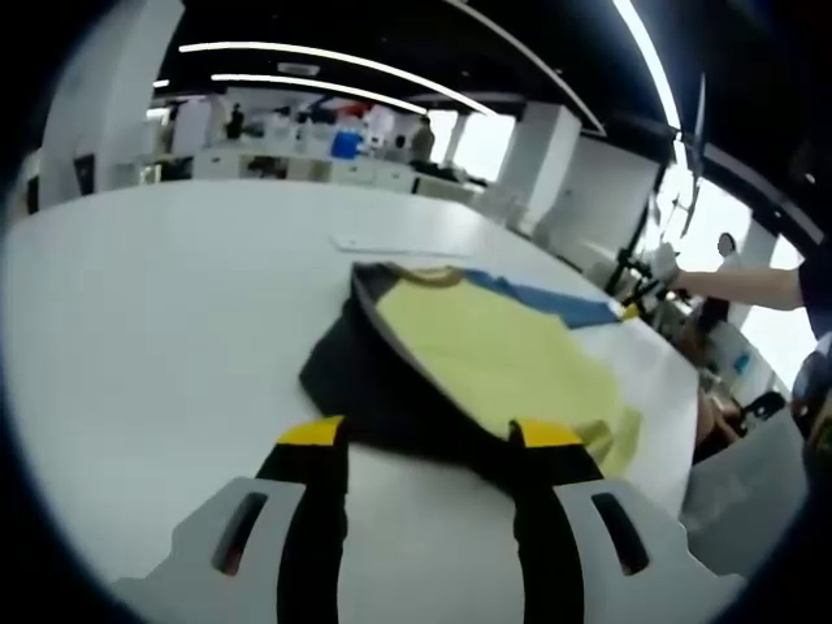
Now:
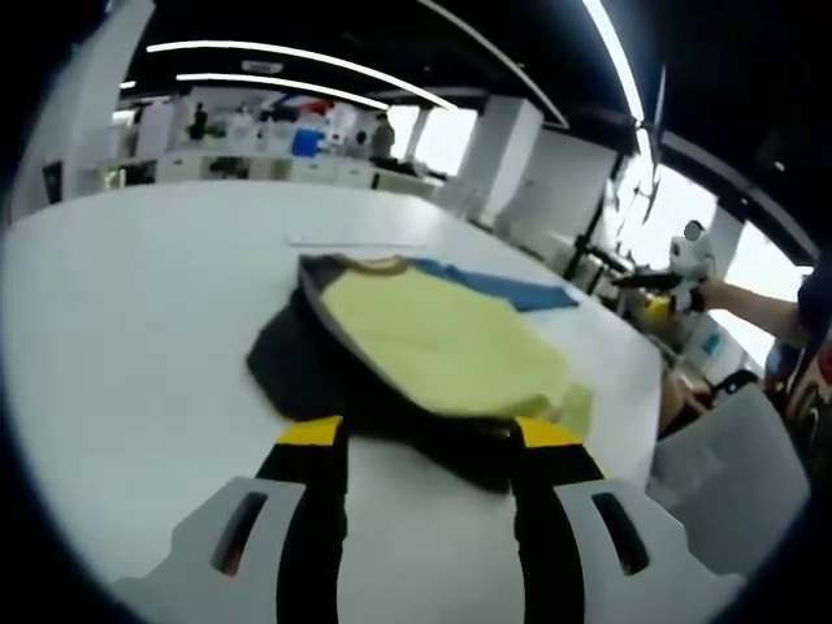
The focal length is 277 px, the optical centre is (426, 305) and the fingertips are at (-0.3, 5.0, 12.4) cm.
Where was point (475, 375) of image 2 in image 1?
[532, 395]
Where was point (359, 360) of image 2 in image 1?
[419, 374]
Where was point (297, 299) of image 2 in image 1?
[351, 308]
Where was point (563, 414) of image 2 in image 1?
[616, 439]
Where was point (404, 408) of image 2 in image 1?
[462, 427]
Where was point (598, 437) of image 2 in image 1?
[641, 461]
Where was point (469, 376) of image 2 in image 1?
[527, 396]
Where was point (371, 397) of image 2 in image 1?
[428, 413]
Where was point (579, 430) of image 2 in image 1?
[626, 455]
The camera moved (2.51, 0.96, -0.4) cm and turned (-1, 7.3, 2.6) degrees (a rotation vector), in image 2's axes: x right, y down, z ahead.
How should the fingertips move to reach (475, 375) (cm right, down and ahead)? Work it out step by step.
In image 1: (532, 395)
Lens distortion: too large to triangulate
Depth by eye ≈ 25.4 cm
Right of the camera ≈ 4.6 cm
Down from the camera ≈ 6.6 cm
From the fingertips = (right, down, depth) - fingertips = (4.6, 6.6, 25.4) - (-0.3, 5.0, 12.4) = (4.9, 1.6, 13.0) cm
Is that point where the fingertips would close? no
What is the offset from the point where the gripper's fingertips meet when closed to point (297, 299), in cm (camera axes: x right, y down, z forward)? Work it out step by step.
In image 1: (351, 308)
Lens distortion: too large to triangulate
Depth by eye ≈ 27.5 cm
Right of the camera ≈ -14.0 cm
Down from the camera ≈ -0.7 cm
From the fingertips = (right, down, depth) - fingertips = (-14.0, -0.7, 27.5) - (-0.3, 5.0, 12.4) = (-13.7, -5.7, 15.1) cm
Is that point where the fingertips would close? no
